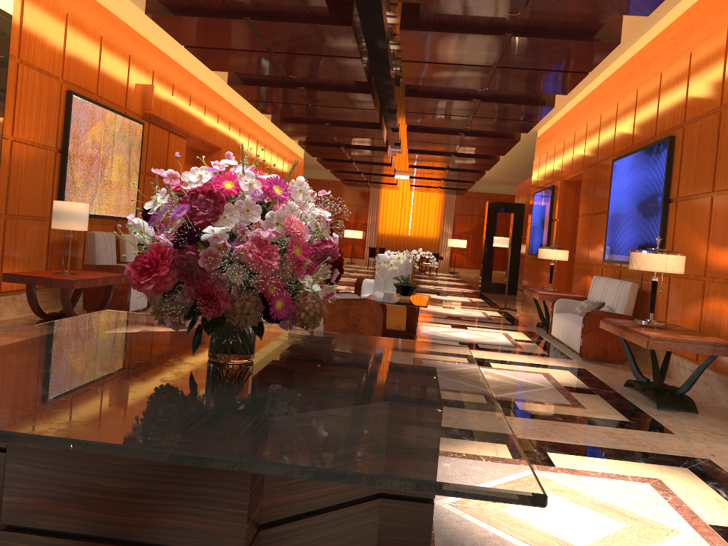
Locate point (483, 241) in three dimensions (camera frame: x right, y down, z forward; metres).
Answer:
(3.30, -0.18, 17.38)

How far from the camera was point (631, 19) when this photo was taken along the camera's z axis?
786 cm

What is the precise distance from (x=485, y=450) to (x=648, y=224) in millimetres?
6792

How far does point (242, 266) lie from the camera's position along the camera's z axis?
1732mm

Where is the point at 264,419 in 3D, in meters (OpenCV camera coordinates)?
(-0.22, 0.37, 1.37)

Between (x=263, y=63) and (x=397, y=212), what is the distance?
68.5 ft

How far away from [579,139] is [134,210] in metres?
7.54

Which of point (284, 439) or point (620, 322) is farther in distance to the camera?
point (620, 322)

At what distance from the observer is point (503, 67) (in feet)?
24.1

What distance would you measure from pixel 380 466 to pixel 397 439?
17 cm

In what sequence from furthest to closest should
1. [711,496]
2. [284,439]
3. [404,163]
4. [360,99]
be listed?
[404,163]
[360,99]
[711,496]
[284,439]

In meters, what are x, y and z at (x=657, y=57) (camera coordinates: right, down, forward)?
(3.60, -2.34, 7.73)

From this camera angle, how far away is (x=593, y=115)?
10.4 metres

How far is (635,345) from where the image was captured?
7658 mm

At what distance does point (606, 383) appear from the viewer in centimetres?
595

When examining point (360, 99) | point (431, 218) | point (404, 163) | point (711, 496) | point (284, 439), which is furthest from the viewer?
point (431, 218)

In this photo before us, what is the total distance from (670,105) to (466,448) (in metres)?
6.95

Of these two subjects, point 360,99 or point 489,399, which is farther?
point 360,99

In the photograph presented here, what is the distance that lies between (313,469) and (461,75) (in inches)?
286

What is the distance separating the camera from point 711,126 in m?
6.05

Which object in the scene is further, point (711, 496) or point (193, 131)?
point (193, 131)

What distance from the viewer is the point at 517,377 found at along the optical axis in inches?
231

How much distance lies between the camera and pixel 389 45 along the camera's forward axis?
9.72 m
